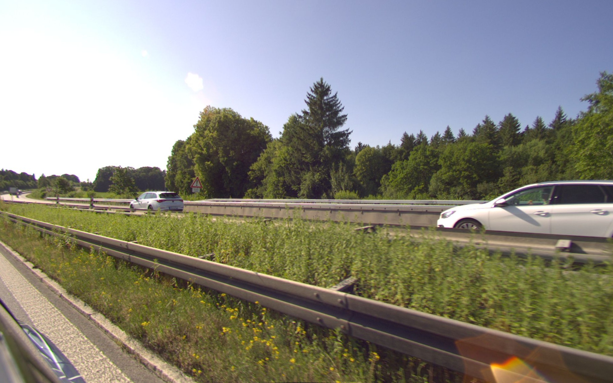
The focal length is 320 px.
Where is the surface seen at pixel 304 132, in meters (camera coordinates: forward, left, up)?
(40.07, -0.29, 7.06)

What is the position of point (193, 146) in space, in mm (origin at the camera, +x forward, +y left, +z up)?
(68274, 23196, 9223)

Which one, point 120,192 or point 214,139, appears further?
point 214,139

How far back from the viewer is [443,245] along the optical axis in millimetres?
2470

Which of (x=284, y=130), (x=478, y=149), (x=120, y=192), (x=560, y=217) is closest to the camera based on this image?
(x=560, y=217)

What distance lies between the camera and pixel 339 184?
35368 mm

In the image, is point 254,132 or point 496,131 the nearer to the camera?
point 254,132

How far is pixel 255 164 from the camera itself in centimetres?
5635

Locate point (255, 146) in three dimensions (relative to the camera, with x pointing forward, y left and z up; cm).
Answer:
(6238, 904, 833)

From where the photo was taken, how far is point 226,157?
61.8m

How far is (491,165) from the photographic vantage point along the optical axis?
2717 inches

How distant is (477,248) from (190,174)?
3192 inches

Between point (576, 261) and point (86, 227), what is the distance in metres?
8.57

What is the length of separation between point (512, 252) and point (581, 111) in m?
20.1

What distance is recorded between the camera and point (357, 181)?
36212 millimetres

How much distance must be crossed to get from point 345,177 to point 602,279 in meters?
33.9

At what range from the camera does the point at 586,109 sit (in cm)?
1680

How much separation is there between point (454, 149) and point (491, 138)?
38.8 feet

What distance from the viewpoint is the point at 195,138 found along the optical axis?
2693 inches

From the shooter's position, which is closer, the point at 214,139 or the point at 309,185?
the point at 309,185

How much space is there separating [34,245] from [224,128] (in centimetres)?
5972

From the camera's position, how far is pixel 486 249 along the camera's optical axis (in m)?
2.52

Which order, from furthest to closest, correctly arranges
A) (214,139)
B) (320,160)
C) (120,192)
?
(214,139) → (120,192) → (320,160)
